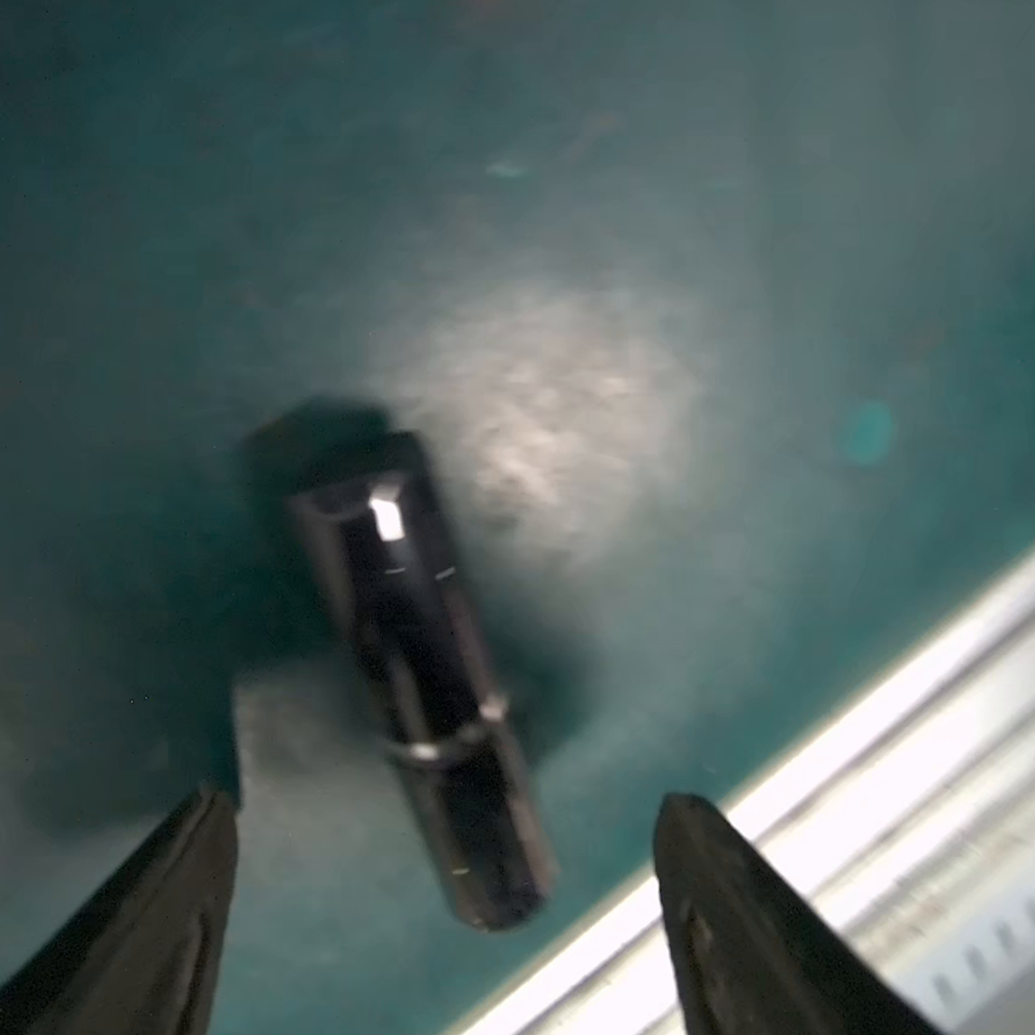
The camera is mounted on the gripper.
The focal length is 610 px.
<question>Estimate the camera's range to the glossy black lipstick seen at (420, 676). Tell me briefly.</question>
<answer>It's about 3 inches away.</answer>
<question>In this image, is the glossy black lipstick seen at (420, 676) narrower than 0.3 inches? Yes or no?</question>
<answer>no</answer>
